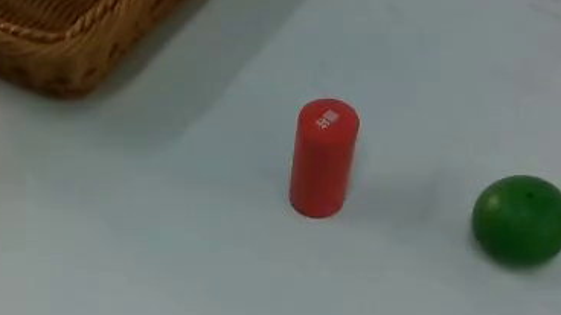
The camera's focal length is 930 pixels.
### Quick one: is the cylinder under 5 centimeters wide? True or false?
True

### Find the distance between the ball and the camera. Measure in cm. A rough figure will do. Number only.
42

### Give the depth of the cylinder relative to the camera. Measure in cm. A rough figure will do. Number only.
44

